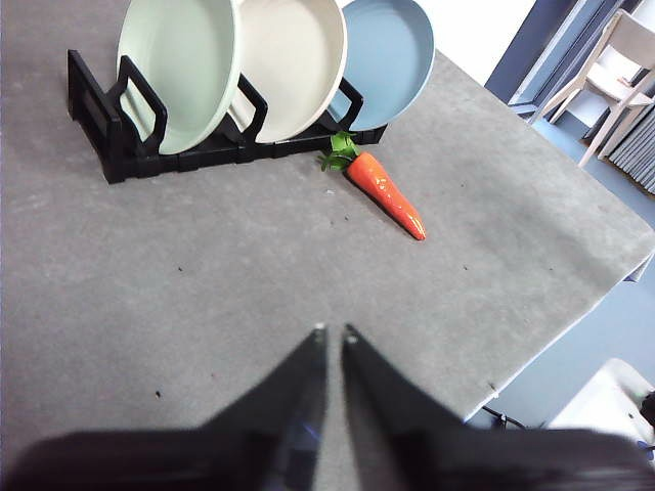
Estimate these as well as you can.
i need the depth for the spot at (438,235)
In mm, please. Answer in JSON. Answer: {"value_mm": 614}
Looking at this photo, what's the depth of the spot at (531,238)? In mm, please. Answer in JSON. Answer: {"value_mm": 696}
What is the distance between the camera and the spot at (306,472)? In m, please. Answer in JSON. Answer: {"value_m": 0.096}
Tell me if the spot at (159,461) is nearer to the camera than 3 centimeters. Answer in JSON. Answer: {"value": false}
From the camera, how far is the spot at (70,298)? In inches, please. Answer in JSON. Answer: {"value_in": 14.7}
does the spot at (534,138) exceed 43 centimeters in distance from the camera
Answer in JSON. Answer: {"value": true}
